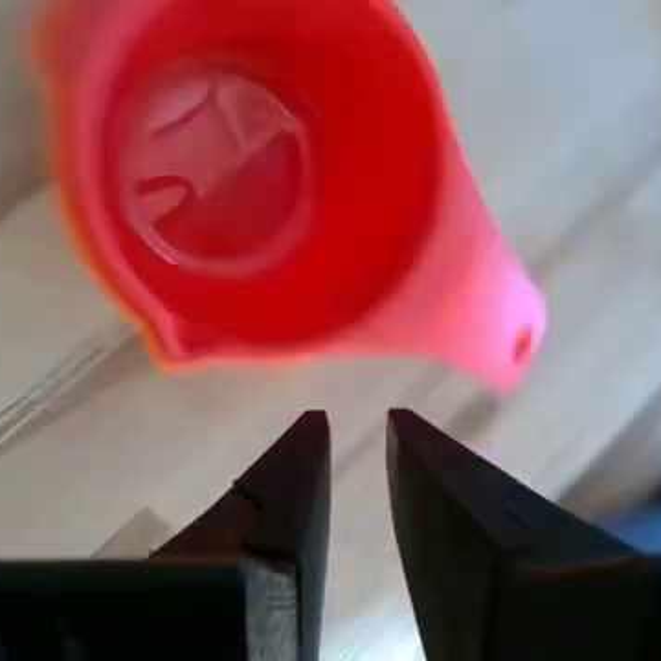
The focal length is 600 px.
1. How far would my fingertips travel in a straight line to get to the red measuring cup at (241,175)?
8.8 centimeters.
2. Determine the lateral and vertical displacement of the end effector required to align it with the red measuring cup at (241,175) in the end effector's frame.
2.9 centimeters to the left / 3.8 centimeters up.
